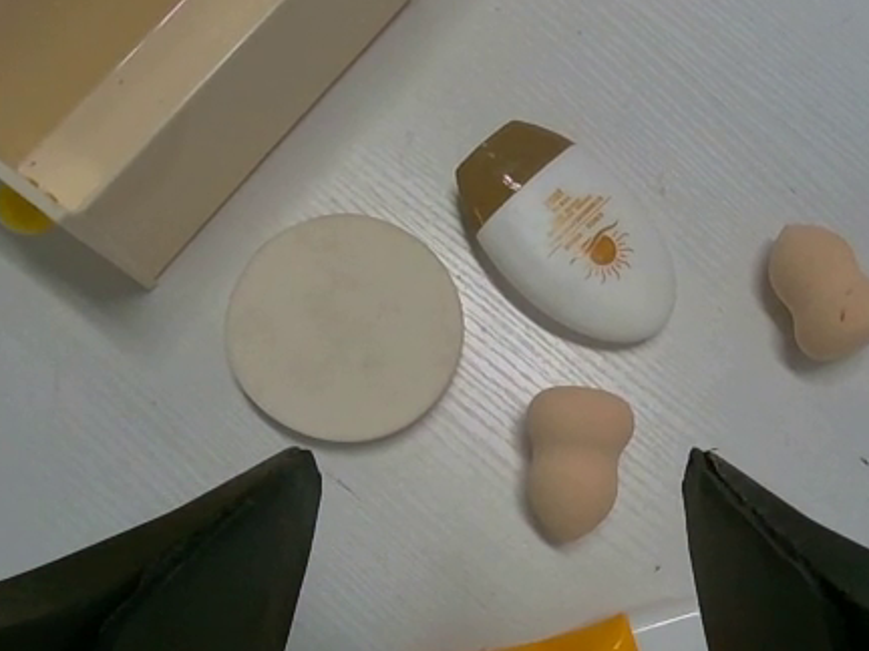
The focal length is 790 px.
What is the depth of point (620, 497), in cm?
30.9
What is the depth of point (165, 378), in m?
0.295
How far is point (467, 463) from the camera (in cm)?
30.4
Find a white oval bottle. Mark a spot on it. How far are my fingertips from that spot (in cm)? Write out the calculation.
Where the fingertips would meet: pixel (500, 469), depth ~ 14.9 cm
White oval bottle: pixel (558, 224), depth ~ 29.9 cm
Ahead = object depth - fingertip depth = 29.9 - 14.9 = 15.0 cm
Right of the fingertips ~ 1.6 cm
Down from the fingertips ~ -7.6 cm
Straight-line distance = sqrt(ahead**2 + right**2 + down**2) = sqrt(15.0**2 + 1.6**2 + (-7.6)**2) = 16.9 cm
